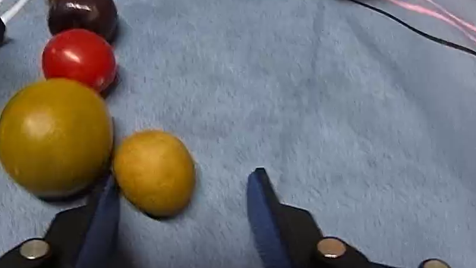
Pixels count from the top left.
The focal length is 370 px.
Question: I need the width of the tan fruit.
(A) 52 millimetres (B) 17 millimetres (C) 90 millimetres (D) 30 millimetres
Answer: (D)

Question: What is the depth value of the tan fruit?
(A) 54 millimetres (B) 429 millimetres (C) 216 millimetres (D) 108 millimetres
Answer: (D)

